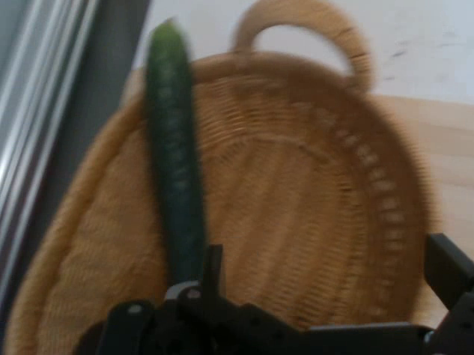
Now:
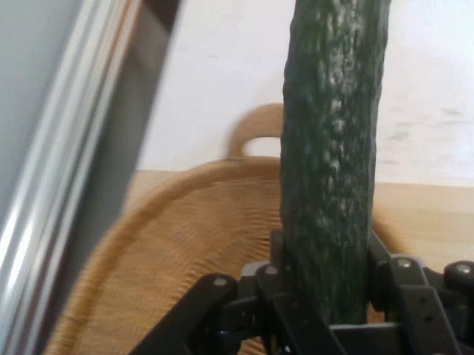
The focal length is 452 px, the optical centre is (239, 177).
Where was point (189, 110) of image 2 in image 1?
[187, 13]
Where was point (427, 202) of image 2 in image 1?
[423, 112]
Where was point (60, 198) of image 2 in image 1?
[47, 98]
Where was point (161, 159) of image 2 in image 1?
hidden
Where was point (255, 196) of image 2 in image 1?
[259, 96]
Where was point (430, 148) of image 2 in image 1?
[431, 62]
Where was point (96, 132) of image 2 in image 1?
[86, 33]
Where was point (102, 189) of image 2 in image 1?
[89, 95]
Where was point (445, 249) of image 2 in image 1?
[437, 156]
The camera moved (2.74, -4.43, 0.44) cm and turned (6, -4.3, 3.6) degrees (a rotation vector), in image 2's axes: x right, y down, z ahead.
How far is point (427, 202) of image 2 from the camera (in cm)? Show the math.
Same point in image 1: (423, 112)
Lens distortion: small
Corrected for the turn = (423, 112) rotated by (-6, 4.3, -3.6) degrees = (458, 146)
Shift in y = 146 − 202 = -56 px
Pixels from centre = 146 − 177 = -31 px
Depth = (focal length × move down − pixels from centre × move ahead) / shift = (452 × (-4.43) − (-31) × 0.44) / (-56) = (-2002.36 − (-13.64)) / (-56) = -1988.72 / (-56) = 35.5 cm
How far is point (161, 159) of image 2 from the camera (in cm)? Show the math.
Same point in image 1: hidden, so can't triangulate
Estimated depth ≈ 47.2 cm
